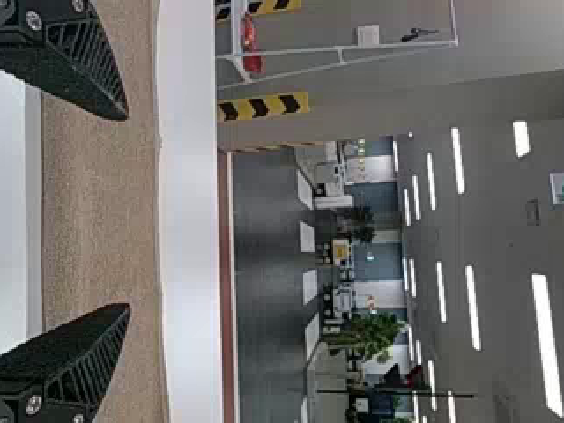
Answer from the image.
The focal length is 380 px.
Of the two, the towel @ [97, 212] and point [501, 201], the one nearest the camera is the towel @ [97, 212].
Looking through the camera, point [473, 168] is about 5.5 metres away.
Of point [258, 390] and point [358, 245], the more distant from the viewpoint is point [358, 245].
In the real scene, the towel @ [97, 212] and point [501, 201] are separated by 5.0 metres, point to point.
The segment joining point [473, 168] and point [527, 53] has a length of 3.9 metres.
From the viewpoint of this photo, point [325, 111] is 2.3 metres away.
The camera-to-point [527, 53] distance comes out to 2.0 metres.
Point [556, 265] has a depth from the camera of 3.4 metres.
